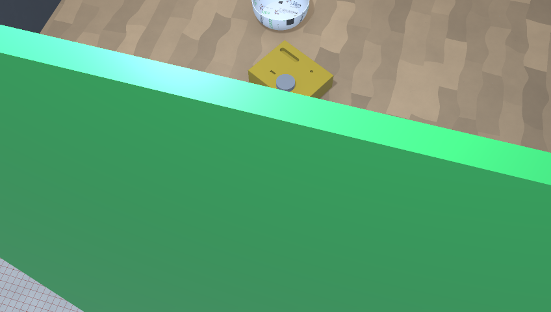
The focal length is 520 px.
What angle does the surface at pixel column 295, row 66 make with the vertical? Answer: approx. 90°
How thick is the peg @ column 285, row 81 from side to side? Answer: approx. 3.2 cm
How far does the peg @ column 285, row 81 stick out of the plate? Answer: approx. 0.9 cm
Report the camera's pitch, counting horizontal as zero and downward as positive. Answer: approx. 61°
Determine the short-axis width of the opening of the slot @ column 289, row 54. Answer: approx. 1.0 cm
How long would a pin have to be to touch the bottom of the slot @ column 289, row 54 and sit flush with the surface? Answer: approx. 0.8 cm
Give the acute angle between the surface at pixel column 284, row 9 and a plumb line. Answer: approx. 90°
